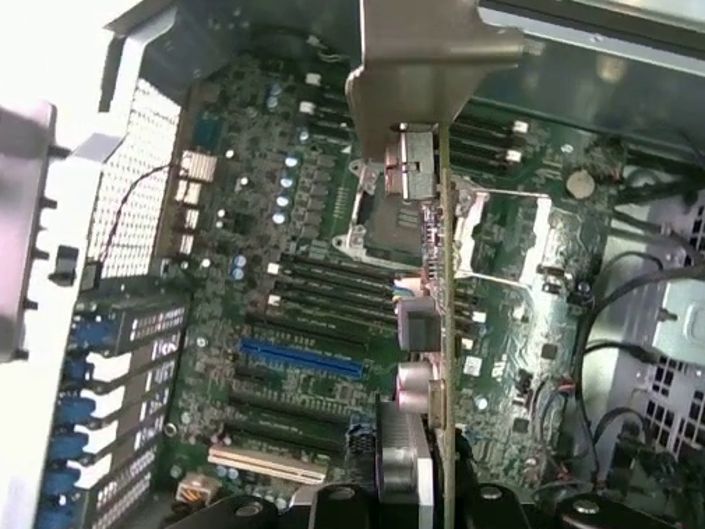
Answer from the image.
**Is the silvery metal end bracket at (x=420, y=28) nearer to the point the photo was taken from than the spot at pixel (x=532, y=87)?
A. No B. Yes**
B

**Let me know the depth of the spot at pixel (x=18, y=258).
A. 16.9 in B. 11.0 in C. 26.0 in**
A

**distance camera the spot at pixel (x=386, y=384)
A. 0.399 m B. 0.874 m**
A

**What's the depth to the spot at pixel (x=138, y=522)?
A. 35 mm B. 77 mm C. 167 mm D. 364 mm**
D

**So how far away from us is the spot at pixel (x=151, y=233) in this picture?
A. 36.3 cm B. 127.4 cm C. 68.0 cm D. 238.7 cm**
A

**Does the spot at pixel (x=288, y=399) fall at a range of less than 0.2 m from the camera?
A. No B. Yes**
A

